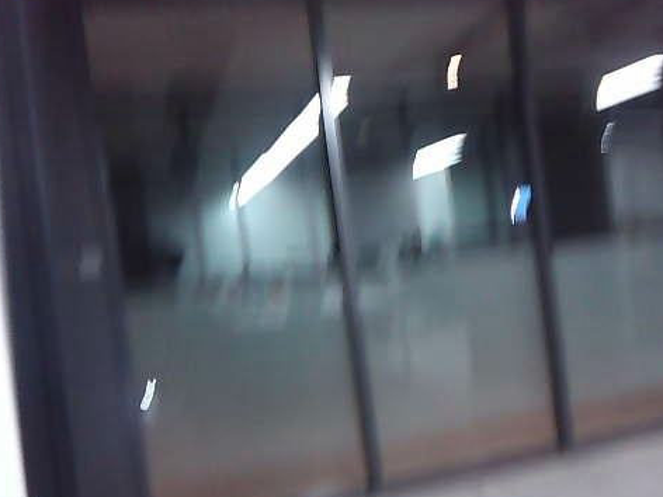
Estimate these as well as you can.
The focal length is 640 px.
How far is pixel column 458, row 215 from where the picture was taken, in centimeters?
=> 323.6 centimeters
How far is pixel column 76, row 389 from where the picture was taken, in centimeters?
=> 276.3 centimeters
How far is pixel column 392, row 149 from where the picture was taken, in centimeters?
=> 315.8 centimeters
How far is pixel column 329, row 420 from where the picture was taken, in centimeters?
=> 305.7 centimeters
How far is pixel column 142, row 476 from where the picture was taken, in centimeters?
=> 283.7 centimeters
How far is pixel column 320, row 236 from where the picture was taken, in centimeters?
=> 305.3 centimeters
